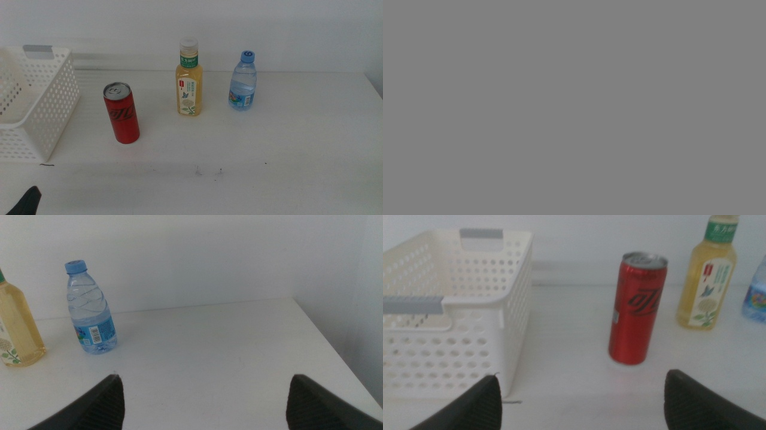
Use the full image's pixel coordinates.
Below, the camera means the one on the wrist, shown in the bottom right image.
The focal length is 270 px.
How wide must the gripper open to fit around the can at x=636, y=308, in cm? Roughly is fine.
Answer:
About 5 centimetres across.
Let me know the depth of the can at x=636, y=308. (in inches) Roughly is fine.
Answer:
Maybe 13 inches.
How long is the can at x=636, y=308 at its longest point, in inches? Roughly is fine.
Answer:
About 6 inches.
